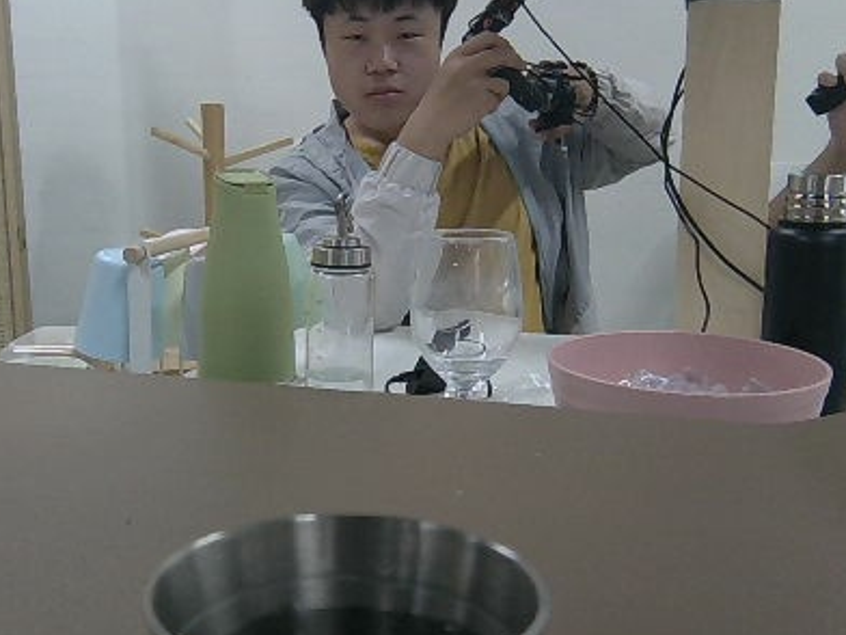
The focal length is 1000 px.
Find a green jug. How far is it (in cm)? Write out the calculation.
Position in the image: (247, 294)
Opposite edges: (206, 276), (288, 276)
Size in pixels = 288 - 206 = 82 px
Physical size ≈ 5.8 cm
Distance from the camera = focal length · physical size / size in pixels = 1000 · 5.8 / 82 = 70.7 cm
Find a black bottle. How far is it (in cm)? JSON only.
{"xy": [816, 240], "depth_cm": 79.3}
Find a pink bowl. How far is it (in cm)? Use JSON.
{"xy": [583, 355], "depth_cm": 79.8}
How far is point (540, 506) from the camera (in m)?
0.448
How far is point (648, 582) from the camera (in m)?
0.373
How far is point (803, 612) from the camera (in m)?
0.350
